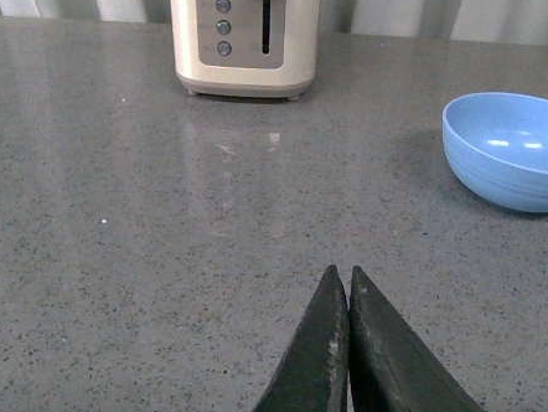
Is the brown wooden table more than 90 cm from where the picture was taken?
I can't tell, because I don't see any brown wooden table.
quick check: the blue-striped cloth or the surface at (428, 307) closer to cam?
I can't answer that: there isn't a blue-striped cloth in the photo.
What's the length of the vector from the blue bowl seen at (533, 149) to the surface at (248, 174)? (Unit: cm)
About 24.6 cm, straight-line.
